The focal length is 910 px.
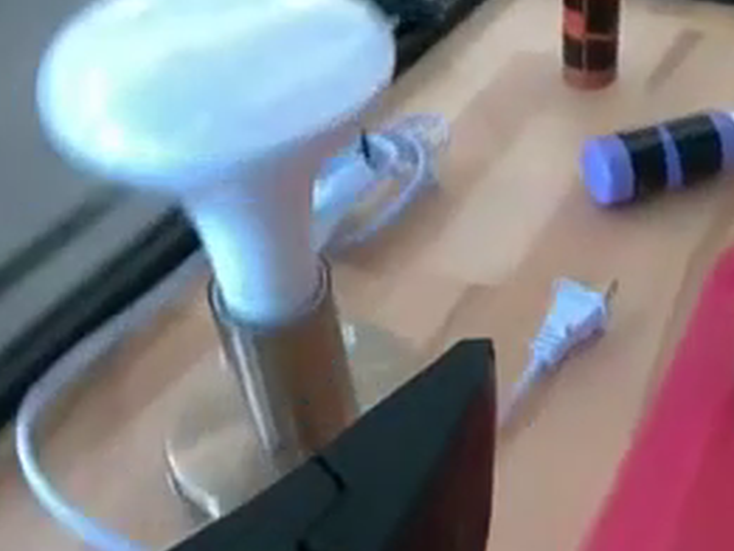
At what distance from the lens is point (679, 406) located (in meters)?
0.300

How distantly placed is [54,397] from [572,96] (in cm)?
31.5

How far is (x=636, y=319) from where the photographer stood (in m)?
0.385

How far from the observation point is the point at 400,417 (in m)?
0.086

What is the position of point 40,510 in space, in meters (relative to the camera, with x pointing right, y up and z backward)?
(-0.114, -0.084, -0.359)

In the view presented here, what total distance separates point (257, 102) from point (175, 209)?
0.755 feet

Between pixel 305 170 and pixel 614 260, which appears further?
pixel 614 260

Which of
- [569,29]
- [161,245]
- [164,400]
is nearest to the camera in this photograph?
[164,400]

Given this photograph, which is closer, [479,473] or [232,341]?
[479,473]

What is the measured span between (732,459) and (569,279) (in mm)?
116

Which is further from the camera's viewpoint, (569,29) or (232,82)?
(569,29)

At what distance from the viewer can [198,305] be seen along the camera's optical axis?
0.428 meters

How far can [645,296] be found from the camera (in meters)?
0.394

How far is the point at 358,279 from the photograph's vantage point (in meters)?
0.428

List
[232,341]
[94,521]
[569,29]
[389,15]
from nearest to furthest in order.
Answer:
[232,341] < [94,521] < [569,29] < [389,15]

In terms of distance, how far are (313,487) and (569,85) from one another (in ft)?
1.623

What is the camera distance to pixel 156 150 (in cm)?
23.1

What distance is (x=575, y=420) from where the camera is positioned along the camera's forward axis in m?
0.350

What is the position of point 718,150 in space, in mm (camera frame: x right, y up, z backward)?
(175, 62, -431)

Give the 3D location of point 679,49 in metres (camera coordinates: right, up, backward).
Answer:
(0.198, 0.144, -0.551)

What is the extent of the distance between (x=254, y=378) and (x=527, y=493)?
0.345ft

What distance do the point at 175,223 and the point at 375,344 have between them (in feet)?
0.430

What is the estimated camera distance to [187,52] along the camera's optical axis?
243mm
